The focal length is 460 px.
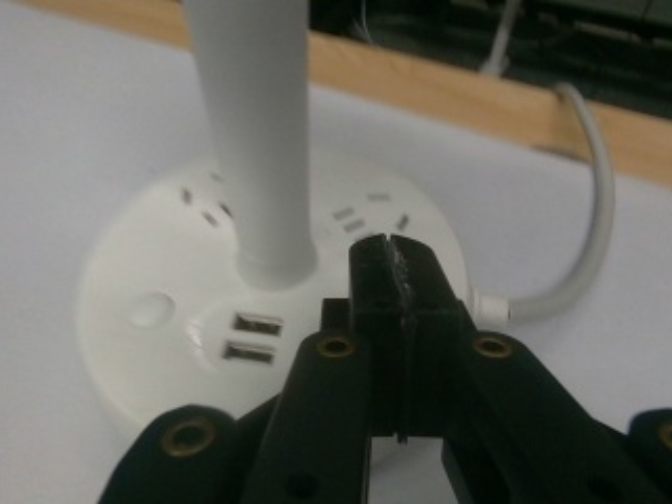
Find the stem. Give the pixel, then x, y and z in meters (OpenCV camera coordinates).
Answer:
[253, 135], at (-0.017, -0.024, 0.094)

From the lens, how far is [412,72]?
314 mm

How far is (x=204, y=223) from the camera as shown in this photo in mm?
147

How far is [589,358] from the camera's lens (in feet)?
0.500

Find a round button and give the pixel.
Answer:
(150,309)

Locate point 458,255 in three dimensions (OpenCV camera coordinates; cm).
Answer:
(3.9, 0.1, 14.3)

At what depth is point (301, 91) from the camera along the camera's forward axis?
9.2 cm

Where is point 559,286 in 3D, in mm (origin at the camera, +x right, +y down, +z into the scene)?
(81, 12, 163)

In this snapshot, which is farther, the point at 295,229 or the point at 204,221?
the point at 204,221

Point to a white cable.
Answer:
[601, 232]

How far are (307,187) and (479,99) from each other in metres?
0.223

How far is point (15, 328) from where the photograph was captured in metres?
0.155

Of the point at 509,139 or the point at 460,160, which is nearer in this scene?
the point at 460,160

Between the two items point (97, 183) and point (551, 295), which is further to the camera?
point (97, 183)

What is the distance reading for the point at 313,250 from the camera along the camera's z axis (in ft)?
0.439

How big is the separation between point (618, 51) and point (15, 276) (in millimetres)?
2136

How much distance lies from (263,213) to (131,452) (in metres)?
0.067

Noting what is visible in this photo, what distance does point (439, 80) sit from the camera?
30.9cm

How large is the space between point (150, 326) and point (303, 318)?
0.041m

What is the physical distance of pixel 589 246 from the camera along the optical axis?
0.180 meters
